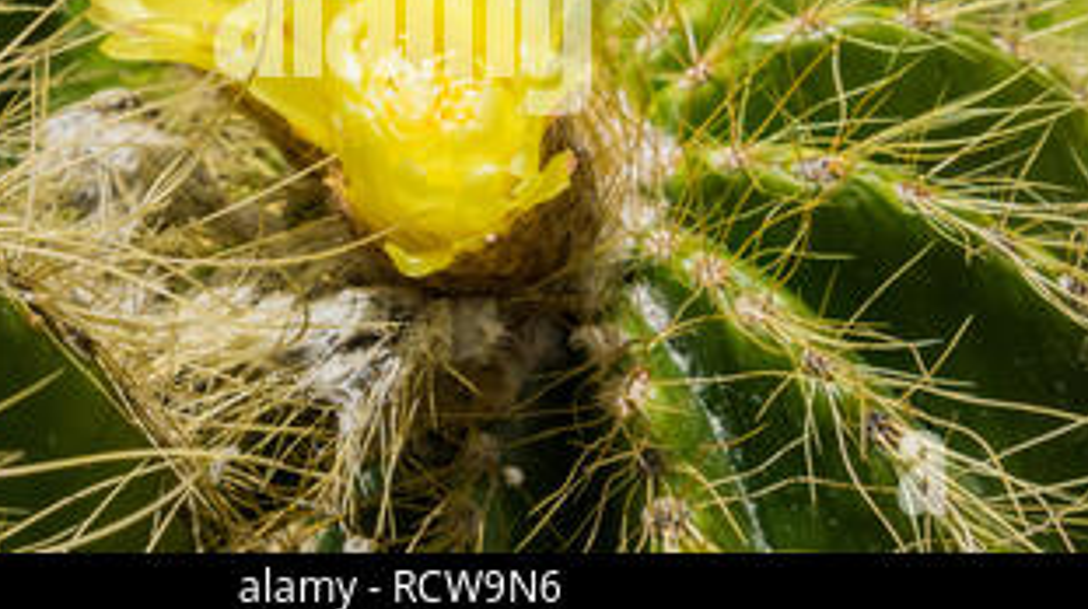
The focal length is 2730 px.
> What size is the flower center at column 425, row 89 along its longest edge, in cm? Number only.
1.9
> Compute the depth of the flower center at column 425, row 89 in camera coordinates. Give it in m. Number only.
0.452
